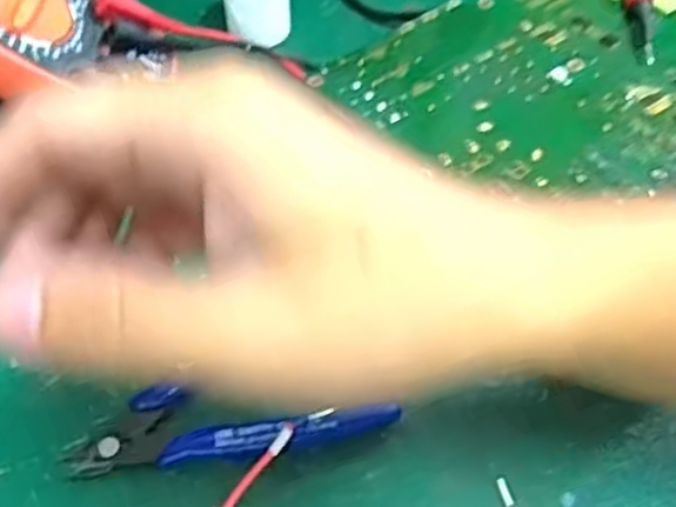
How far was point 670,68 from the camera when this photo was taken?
41.4 centimetres

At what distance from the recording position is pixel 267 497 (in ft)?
1.054

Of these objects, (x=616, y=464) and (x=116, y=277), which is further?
(x=616, y=464)

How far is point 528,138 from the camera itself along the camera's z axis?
1.274 feet

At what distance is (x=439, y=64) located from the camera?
1.387 ft

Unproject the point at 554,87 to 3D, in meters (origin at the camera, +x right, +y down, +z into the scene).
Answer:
(0.100, -0.076, 0.410)

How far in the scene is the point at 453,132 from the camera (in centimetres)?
39.3

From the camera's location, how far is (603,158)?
379mm

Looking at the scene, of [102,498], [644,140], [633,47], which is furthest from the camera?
[633,47]

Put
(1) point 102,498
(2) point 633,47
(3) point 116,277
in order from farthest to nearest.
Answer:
(2) point 633,47, (1) point 102,498, (3) point 116,277

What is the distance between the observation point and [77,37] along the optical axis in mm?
413

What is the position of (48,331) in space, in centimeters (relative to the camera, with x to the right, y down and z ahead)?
(-6.0, 1.6, 18.0)

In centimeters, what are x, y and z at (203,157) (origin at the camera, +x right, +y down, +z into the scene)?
(-2.9, -2.1, 18.6)

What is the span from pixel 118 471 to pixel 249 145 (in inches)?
7.38

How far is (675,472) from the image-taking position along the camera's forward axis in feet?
1.078

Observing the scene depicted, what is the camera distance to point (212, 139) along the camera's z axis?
18.5 cm

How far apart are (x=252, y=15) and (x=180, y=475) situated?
252 mm

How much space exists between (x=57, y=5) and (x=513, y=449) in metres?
0.287

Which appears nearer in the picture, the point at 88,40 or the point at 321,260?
the point at 321,260

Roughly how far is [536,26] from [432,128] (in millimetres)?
91

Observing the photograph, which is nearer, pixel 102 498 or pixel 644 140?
pixel 102 498

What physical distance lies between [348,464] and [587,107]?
19.4 cm

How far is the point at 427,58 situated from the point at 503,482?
206mm
